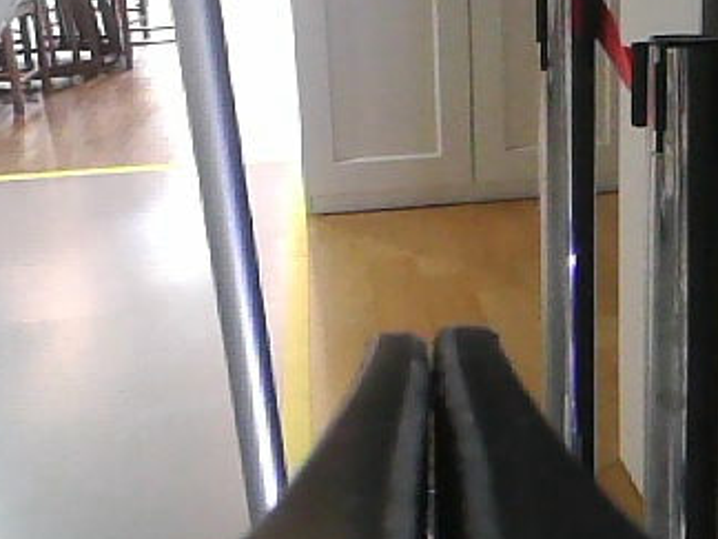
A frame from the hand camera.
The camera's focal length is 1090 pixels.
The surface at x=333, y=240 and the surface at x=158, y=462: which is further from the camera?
surface at x=333, y=240
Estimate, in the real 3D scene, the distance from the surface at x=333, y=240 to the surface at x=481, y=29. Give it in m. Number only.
0.68
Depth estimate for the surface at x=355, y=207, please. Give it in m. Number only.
2.98
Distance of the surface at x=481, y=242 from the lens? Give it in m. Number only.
2.73
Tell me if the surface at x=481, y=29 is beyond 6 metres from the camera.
No
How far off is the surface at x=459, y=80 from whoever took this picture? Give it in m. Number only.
2.87
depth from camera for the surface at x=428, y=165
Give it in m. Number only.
2.94
